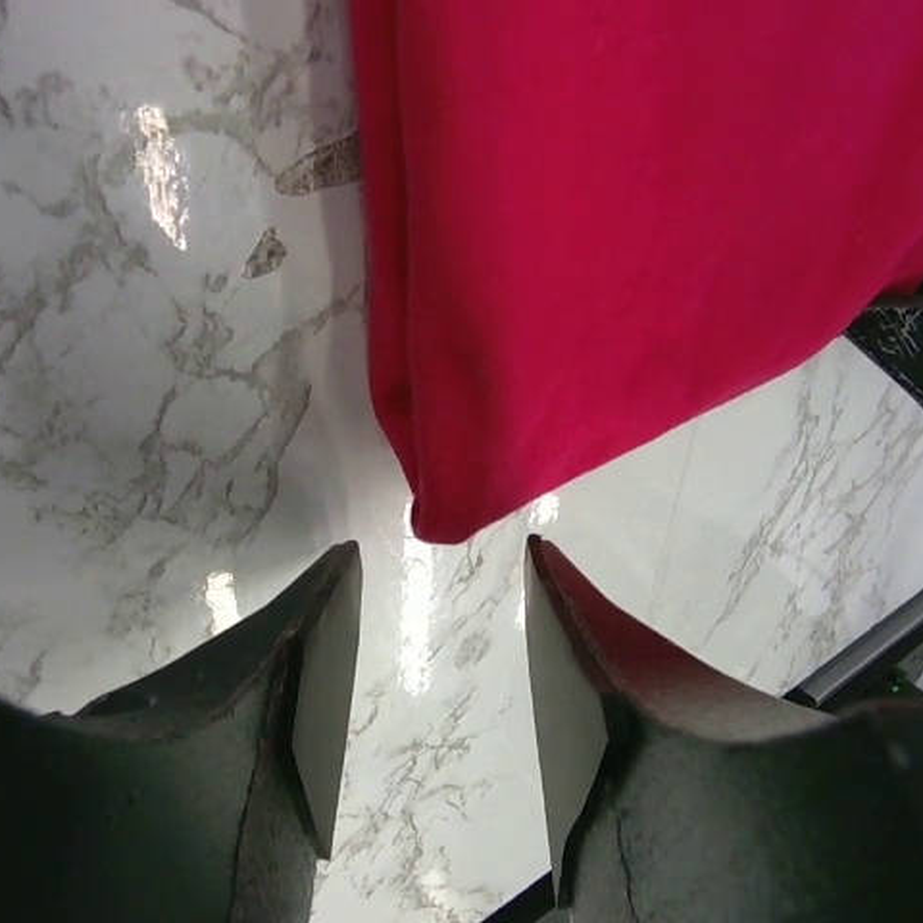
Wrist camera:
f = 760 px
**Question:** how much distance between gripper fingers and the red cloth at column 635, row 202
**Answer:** Approx. 77 millimeters.

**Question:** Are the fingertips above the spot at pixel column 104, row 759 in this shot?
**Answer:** Yes.

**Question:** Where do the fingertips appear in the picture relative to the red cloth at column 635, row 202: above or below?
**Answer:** Below.

